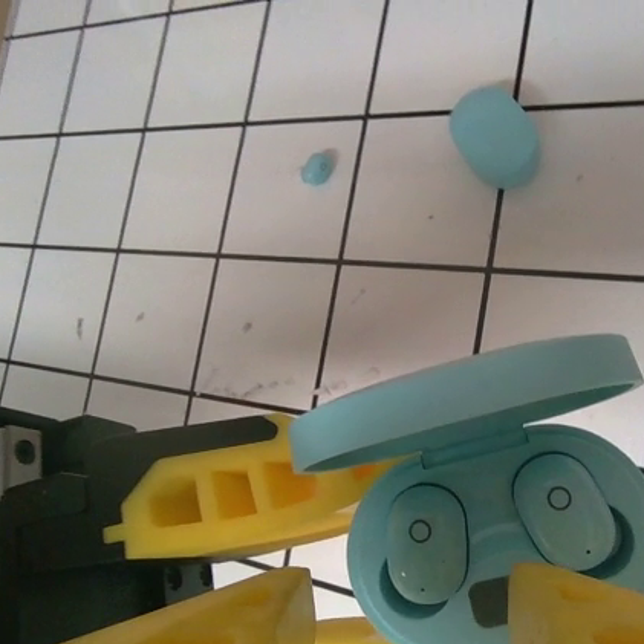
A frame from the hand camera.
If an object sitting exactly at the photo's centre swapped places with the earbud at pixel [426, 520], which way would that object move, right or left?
right
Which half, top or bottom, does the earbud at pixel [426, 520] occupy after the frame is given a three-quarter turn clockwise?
top
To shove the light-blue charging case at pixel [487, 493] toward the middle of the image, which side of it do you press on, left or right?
right
